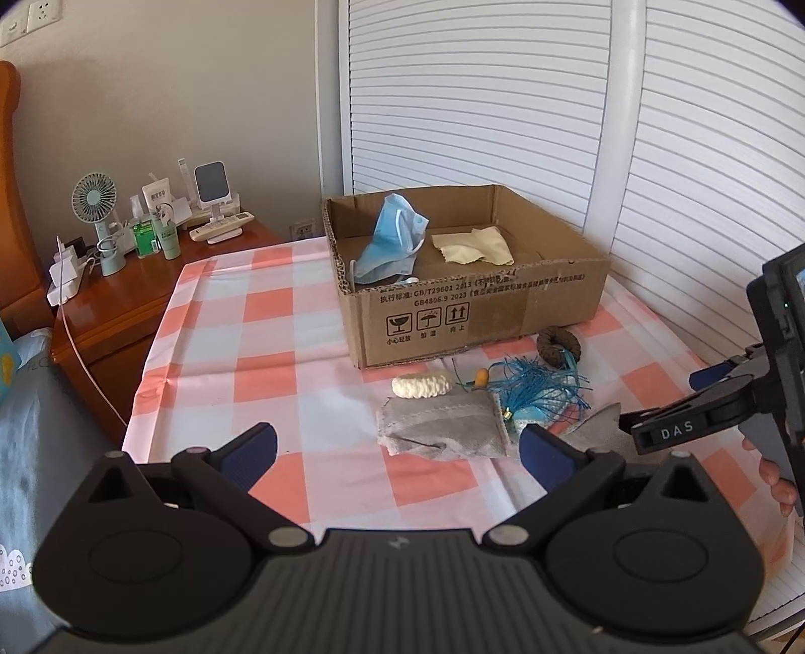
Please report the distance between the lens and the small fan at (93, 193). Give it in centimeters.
51.2 centimeters.
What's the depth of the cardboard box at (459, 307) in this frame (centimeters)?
29.9 centimeters.
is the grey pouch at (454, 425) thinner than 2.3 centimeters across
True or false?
False.
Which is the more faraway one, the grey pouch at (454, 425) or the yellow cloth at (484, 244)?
The yellow cloth.
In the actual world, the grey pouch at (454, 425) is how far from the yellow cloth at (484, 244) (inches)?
11.3 inches.
